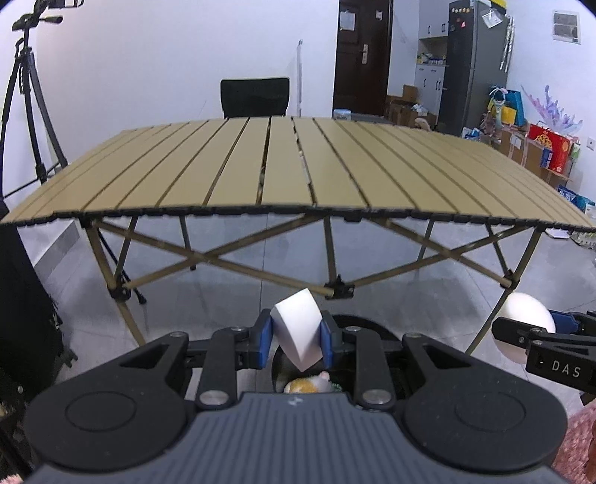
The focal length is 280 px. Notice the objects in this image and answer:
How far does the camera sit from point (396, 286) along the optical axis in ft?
2.901

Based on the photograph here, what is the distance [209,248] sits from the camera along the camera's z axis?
101.9 centimetres

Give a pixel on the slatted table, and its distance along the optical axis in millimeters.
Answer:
[298,167], 376 millimeters

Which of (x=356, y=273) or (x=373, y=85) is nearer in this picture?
(x=356, y=273)

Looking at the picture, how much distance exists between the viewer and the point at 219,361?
77 millimetres

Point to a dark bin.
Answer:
(357, 323)

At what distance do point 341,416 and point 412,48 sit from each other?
4660 millimetres

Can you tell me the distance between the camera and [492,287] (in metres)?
0.875

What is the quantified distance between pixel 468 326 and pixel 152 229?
129.0 centimetres

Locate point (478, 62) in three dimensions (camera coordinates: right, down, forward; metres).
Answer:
(1.757, -1.805, 1.793)

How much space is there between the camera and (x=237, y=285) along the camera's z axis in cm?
86.4

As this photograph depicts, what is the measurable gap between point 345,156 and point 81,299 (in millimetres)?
954

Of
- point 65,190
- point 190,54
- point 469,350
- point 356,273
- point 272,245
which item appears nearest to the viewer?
point 65,190

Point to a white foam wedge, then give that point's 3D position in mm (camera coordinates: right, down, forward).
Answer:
(298,335), at (1, 39, 124)

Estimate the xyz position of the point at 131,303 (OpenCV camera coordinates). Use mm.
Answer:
(-531, 175, 768)

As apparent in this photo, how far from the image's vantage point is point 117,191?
31.5 centimetres

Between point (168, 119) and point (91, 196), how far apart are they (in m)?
1.714

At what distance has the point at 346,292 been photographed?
1.434 ft

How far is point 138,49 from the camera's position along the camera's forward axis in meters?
1.312

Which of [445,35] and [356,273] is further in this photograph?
[445,35]
